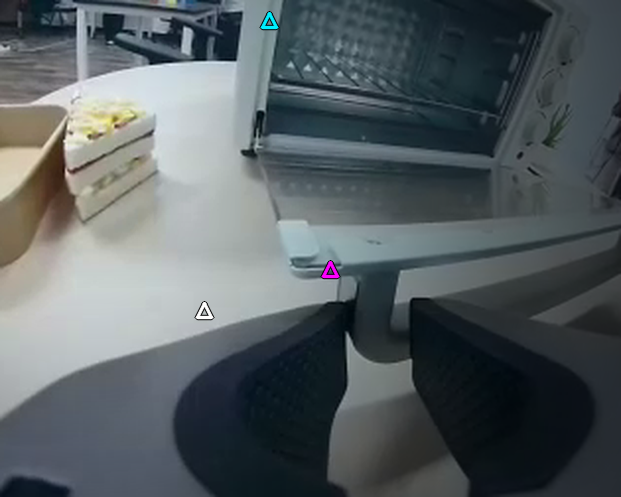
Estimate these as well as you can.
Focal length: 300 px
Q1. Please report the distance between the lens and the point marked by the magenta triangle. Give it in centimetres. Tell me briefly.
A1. 10.5 cm, roughly.

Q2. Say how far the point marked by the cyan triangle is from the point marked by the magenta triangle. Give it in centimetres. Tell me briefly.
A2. It's about 20.7 cm.

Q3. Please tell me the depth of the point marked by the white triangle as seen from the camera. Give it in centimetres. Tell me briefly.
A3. 17.8 cm.

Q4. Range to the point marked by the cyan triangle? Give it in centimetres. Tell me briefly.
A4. It's roughly 19.2 cm from the lens.

